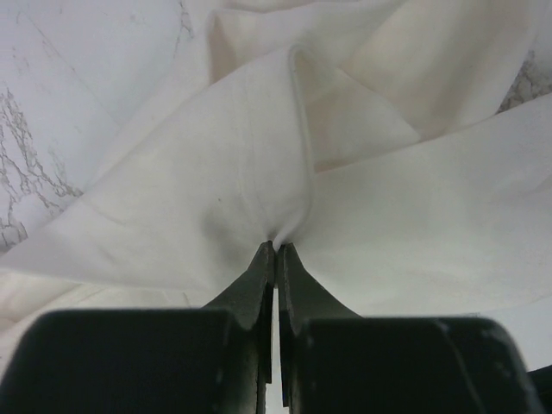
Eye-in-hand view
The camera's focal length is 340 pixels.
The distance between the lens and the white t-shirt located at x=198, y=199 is 17.8 centimetres.
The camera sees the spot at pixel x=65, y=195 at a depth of 22.7 centimetres.
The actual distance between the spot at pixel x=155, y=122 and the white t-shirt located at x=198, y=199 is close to 4.8 centimetres.
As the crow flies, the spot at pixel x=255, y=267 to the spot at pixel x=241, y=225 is 6.8 centimetres.
